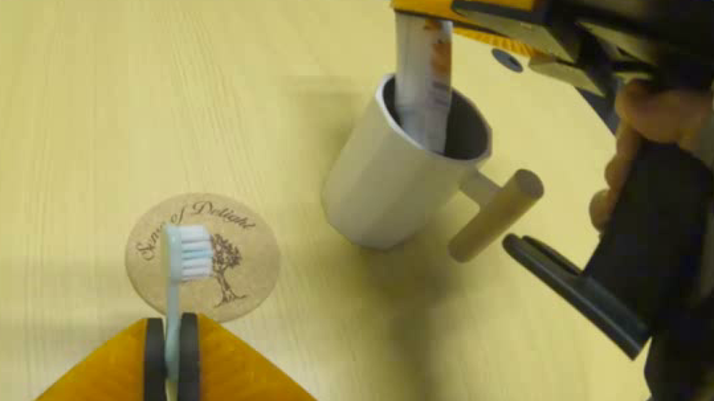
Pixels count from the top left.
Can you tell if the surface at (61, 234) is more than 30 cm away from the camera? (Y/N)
N
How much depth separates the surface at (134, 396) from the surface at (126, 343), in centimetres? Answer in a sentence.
The range offset of the surface at (126, 343) beyond the surface at (134, 396) is 2.6 cm.
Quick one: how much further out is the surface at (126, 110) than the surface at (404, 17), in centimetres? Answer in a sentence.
The distance from the camera to the surface at (126, 110) exceeds that to the surface at (404, 17) by 6.1 cm.
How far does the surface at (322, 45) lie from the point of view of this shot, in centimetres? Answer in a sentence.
From the lens, the surface at (322, 45) is about 38.1 cm away.
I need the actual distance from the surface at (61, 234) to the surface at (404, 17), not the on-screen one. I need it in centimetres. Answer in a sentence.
The estimated distance from the surface at (404, 17) to the surface at (61, 234) is 21.5 cm.
